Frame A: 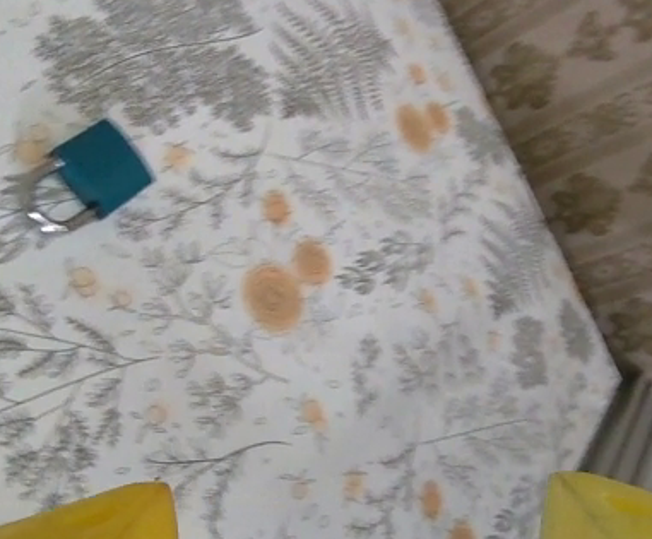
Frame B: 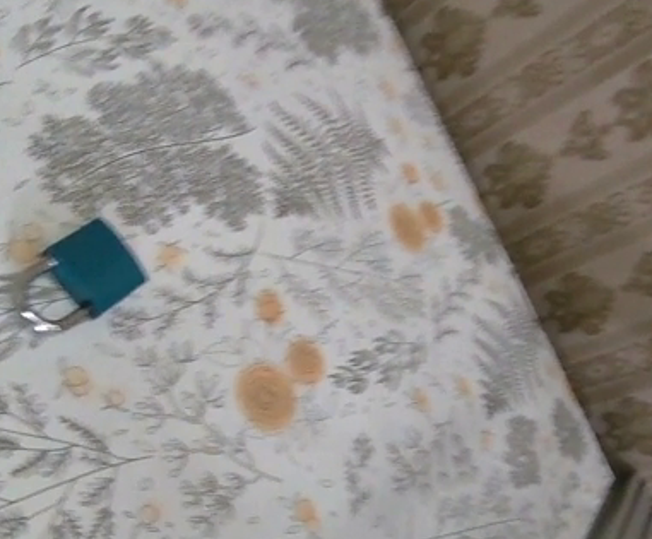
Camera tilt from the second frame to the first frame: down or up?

down

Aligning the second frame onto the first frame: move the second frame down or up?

up

